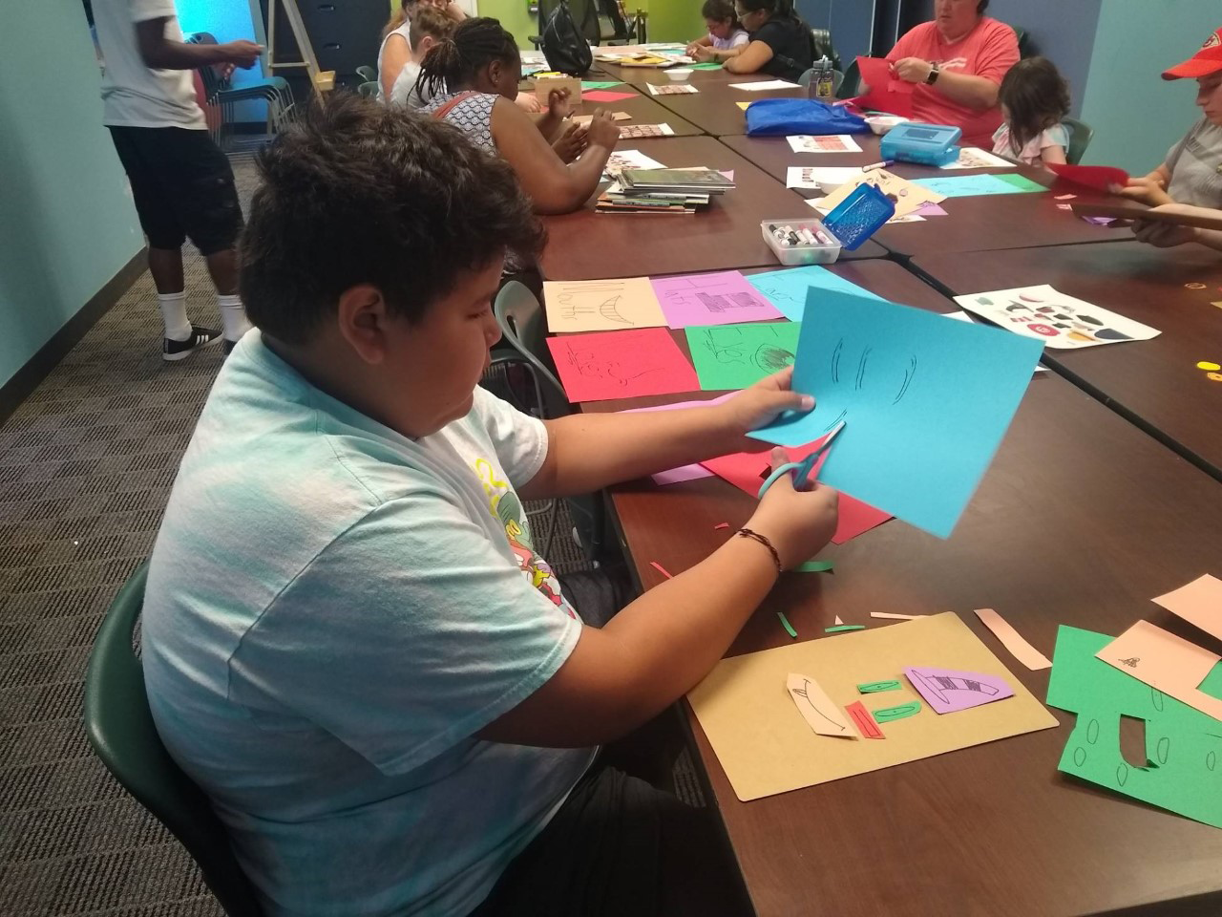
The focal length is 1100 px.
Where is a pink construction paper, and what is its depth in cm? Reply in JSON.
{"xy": [621, 365], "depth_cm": 165.6}
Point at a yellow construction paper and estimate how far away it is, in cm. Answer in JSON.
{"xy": [838, 668], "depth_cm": 110.4}
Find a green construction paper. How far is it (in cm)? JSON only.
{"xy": [741, 352], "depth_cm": 167.0}
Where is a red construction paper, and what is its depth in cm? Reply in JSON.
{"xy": [759, 471], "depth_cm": 140.2}
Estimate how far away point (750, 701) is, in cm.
108.1
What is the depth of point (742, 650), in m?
1.137
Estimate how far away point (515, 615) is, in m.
0.997
